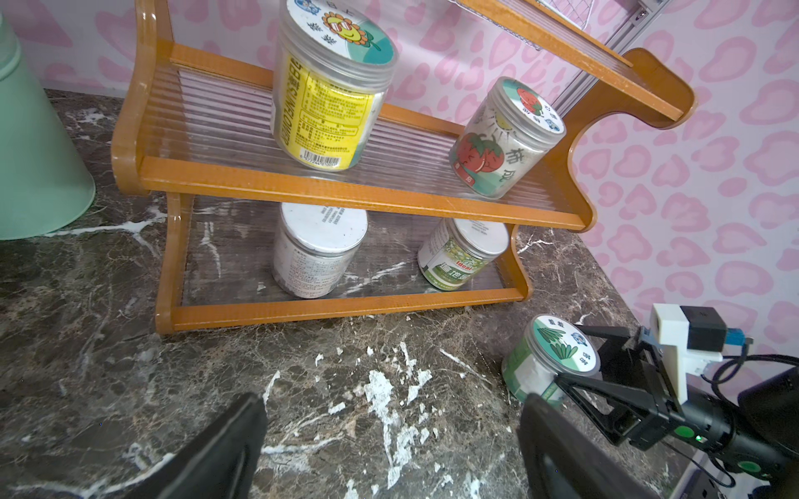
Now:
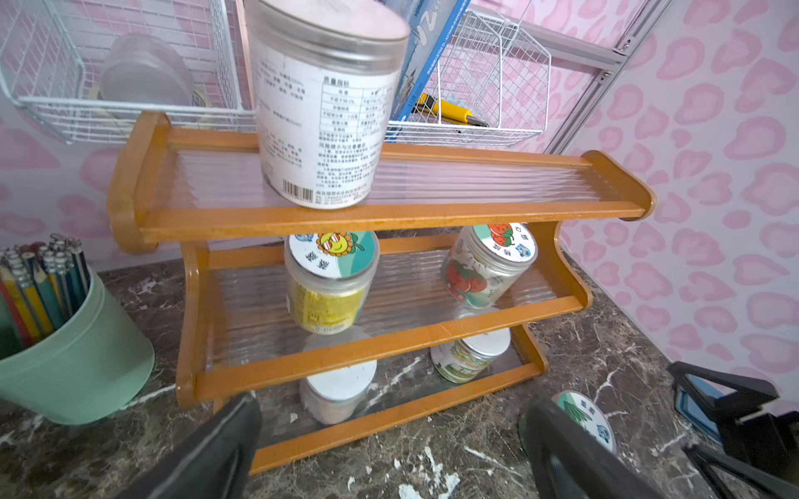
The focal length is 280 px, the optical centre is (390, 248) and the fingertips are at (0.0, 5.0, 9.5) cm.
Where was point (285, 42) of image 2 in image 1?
out of view
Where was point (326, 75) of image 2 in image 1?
out of view
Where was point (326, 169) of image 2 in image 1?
out of view
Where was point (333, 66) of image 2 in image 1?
out of view
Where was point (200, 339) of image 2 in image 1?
[151, 125]
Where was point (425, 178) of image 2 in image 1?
out of view
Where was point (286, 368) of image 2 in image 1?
[263, 183]
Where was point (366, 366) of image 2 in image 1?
[355, 227]
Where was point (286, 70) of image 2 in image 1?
out of view
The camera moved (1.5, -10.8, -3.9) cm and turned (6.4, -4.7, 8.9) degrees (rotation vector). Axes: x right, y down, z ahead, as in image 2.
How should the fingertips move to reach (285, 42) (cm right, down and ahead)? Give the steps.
Match in image 1: out of view, so can't triangulate
Estimated depth ≈ 12.5 cm
Right of the camera ≈ -4.7 cm
Down from the camera ≈ -8.7 cm
Offset = (right, down, depth) - fingertips = (-4.7, -8.7, 12.5) - (0.0, 5.0, 9.5) = (-4.7, -13.7, 3.0) cm
If I closed now, would that point be between the fingertips? no
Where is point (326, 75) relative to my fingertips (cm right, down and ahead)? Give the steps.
Match in image 1: out of view, so can't triangulate
Estimated depth ≈ 13.2 cm
Right of the camera ≈ -3.0 cm
Down from the camera ≈ -7.7 cm
Offset = (right, down, depth) - fingertips = (-3.0, -7.7, 13.2) - (0.0, 5.0, 9.5) = (-3.0, -12.7, 3.7) cm
If I closed now, would that point be between the fingertips? no
